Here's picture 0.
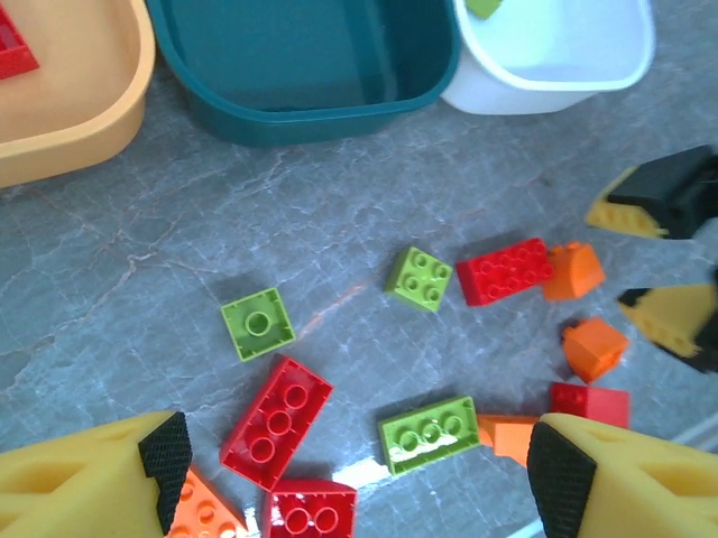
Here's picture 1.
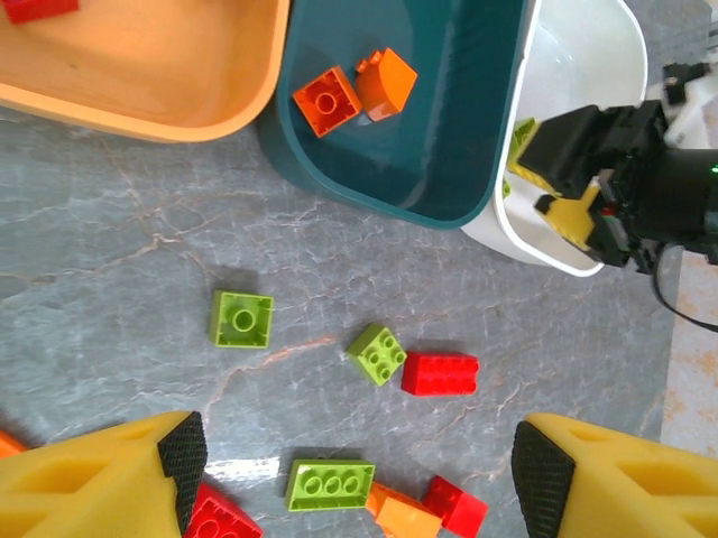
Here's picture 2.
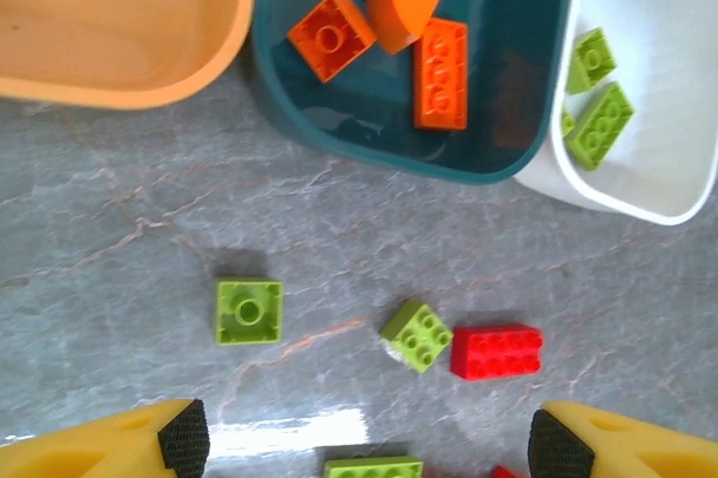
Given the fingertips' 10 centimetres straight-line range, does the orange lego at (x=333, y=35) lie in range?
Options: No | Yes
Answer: No
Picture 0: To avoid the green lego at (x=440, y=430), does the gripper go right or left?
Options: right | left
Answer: left
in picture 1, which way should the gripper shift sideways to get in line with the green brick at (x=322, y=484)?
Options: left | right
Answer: left
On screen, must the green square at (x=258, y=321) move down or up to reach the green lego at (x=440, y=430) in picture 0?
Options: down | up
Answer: down
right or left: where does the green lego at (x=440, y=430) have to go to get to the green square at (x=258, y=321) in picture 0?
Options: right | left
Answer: left
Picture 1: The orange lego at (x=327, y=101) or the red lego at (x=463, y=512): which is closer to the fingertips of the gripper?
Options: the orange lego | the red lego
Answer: the orange lego
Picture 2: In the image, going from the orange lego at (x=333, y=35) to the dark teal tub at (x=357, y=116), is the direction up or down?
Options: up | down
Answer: down
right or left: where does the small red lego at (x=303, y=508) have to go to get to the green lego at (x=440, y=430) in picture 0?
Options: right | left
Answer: right
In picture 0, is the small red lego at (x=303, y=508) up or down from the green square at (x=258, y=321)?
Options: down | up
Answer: down
